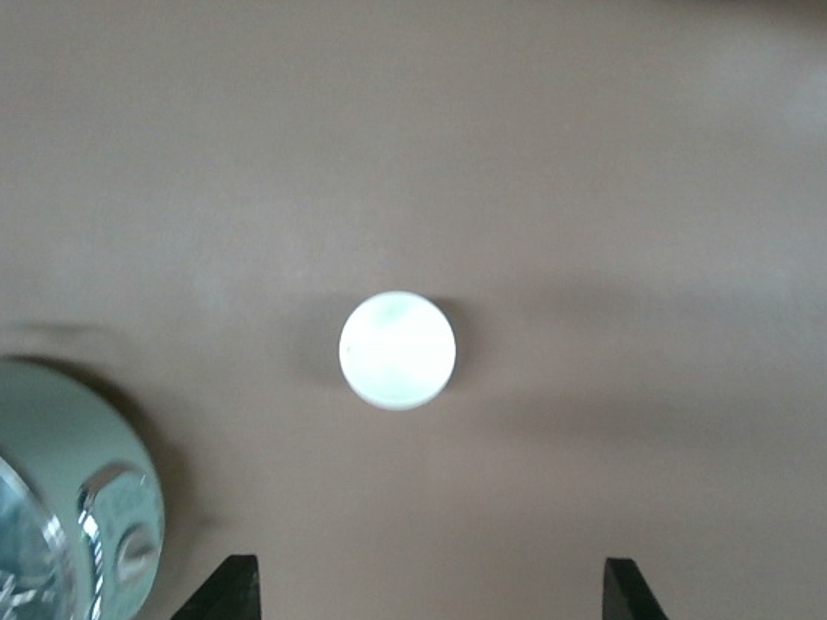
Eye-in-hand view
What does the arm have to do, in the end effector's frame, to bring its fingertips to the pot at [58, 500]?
243 mm to the left, 36 mm down, 191 mm forward
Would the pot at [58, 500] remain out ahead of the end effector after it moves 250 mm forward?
no
